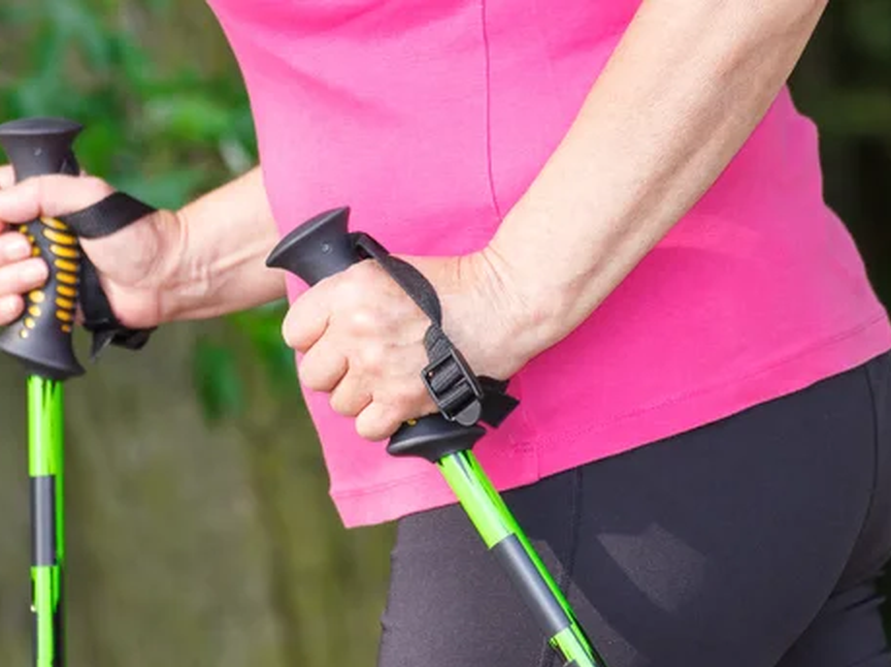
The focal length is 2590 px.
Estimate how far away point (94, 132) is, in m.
2.175
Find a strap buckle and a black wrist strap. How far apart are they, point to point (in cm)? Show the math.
Strap buckle: at (455, 386), depth ≈ 130.2 cm
Black wrist strap: at (443, 351), depth ≈ 130.3 cm
Gap in the image plane ≈ 1.9 cm
Depth gap = 130.3 - 130.2 = 0.1 cm
Straight-line distance = √(gap in the image plane² + depth gap²) = √(1.9² + 0.1²) = 1.9 cm
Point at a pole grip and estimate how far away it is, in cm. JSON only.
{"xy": [49, 245], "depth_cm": 154.9}
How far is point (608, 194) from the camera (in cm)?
129.1
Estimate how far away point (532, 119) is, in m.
1.341
